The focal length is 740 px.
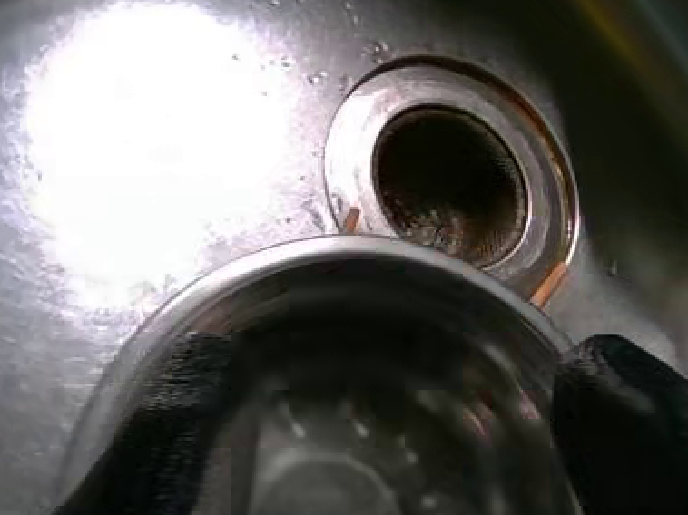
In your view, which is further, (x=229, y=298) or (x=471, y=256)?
(x=471, y=256)

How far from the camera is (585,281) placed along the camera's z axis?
0.926 ft

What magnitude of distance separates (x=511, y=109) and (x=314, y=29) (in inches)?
3.33

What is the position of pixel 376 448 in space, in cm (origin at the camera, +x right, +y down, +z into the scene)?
(0.7, 4.0, 15.1)

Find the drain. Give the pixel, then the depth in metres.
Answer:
(451,180), 0.281 metres

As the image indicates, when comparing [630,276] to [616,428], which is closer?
[616,428]

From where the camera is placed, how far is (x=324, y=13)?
0.264 meters

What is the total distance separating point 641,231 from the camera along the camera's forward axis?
0.972ft

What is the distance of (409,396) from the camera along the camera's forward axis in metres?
0.146

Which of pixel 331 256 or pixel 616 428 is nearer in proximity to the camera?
pixel 616 428

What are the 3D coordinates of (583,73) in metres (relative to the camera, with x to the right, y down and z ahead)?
(0.098, -0.075, 0.306)

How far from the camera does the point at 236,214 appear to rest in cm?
23.6

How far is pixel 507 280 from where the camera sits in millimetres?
269

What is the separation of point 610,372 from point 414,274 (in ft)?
0.183

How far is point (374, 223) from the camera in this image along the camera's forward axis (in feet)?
0.844

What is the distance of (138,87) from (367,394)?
134 millimetres

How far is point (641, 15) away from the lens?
304 millimetres

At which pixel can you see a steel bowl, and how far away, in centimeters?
(347,503), 15.4 centimeters

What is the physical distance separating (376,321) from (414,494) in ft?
0.122
